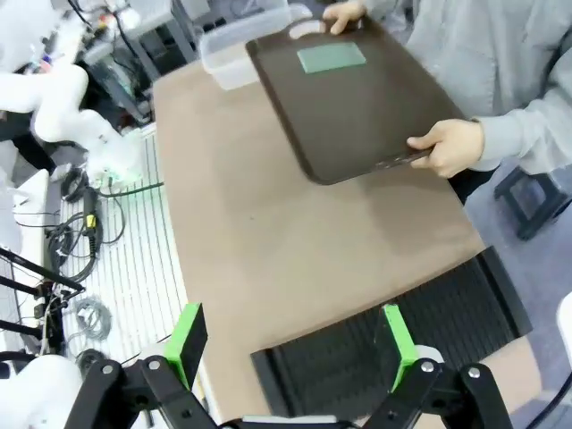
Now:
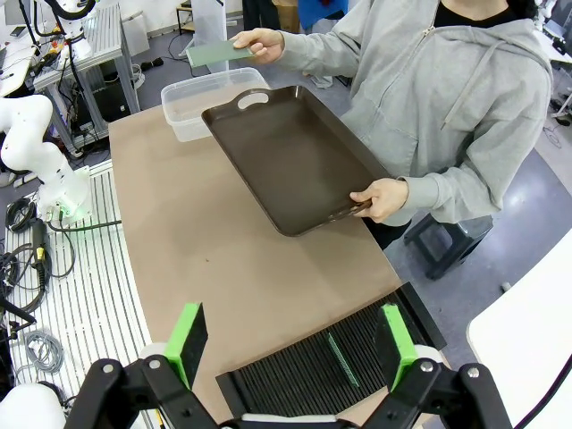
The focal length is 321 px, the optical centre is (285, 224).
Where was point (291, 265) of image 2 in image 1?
[349, 222]
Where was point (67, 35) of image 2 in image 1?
[112, 8]
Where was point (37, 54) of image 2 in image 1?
[88, 31]
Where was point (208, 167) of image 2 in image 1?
[256, 114]
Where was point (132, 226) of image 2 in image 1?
[174, 185]
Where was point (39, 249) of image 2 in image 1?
[89, 217]
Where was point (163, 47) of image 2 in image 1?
[224, 7]
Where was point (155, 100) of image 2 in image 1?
hidden
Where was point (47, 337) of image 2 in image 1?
[96, 304]
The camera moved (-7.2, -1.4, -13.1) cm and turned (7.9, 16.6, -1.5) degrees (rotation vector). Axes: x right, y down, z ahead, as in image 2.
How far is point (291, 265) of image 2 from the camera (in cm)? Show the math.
In image 1: (349, 222)
Lens distortion: small
Without the rotation = (349, 222) rotated by (-7.9, -16.6, 1.5) degrees = (255, 267)
Disparity in x = 255 − 291 = -36 px
Pixels from centre = 255 − 285 = -30 px
Depth = (focal length × move right − pixels from centre × move ahead) ÷ disparity = (321 × (-7.2) − (-30) × (-13.1)) ÷ (-36) = (-2311.2 − 393) ÷ (-36) = -2704.2 ÷ (-36) = 75.1 cm
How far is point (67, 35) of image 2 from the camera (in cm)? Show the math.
In image 1: (112, 8)
Lens distortion: too large to triangulate
Depth ≈ 125.7 cm
